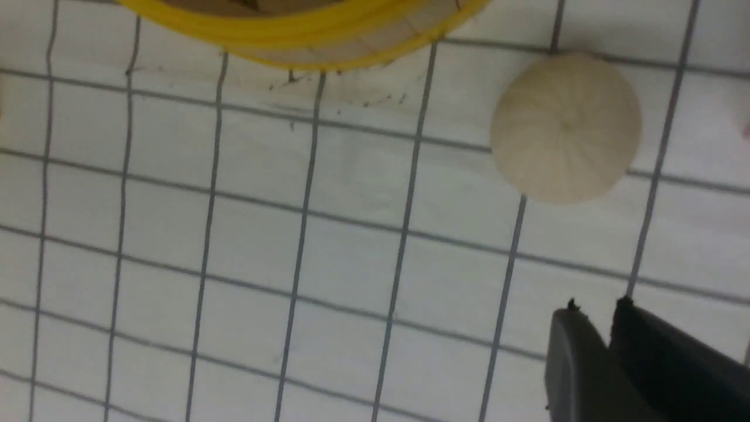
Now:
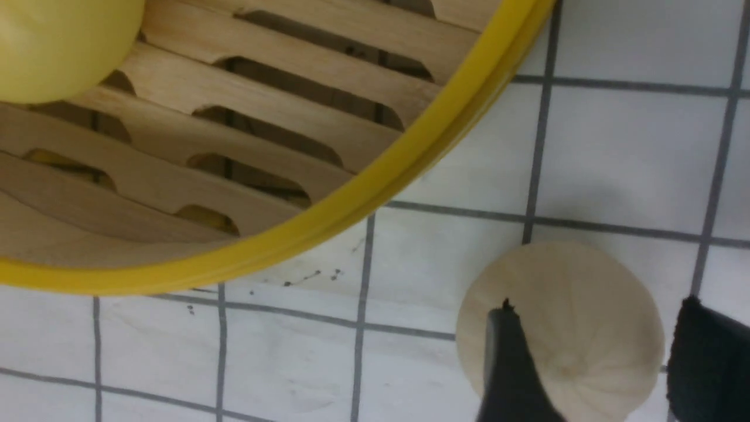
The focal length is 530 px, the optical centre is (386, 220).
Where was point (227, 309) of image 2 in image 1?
[319, 126]
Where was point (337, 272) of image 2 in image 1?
[404, 97]
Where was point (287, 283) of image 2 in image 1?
[365, 105]
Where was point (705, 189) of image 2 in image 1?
[688, 25]
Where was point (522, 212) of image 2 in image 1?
[548, 44]
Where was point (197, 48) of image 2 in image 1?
out of view
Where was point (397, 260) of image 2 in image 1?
[450, 86]
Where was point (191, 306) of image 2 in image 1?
[292, 123]
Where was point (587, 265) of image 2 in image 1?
[591, 61]
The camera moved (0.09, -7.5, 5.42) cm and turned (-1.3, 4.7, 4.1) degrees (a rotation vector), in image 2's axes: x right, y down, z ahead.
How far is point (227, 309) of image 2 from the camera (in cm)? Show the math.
Match in image 1: (319, 126)
Lens distortion: small
Corrected for the turn = (319, 126) rotated by (1.3, -4.7, -4.1) degrees = (267, 119)
Parallax in y = 119 - 309 = -190 px
Pixels from centre = 119 - 220 = -101 px
Depth = (focal length * move down - pixels from centre * move ahead) / parallax = (530 * (-7.5) - (-101) * 5.42) / (-190) = (-3975 - (-547.42)) / (-190) = -3427.58 / (-190) = 18.0 cm
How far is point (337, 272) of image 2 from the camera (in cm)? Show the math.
Match in image 1: (404, 97)
Lens distortion: small
Corrected for the turn = (404, 97) rotated by (1.3, -4.7, -4.1) degrees = (351, 85)
Parallax in y = 85 - 272 = -187 px
Pixels from centre = 85 - 220 = -135 px
Depth = (focal length * move down - pixels from centre * move ahead) / parallax = (530 * (-7.5) - (-135) * 5.42) / (-187) = (-3975 - (-731.7)) / (-187) = -3243.3 / (-187) = 17.3 cm
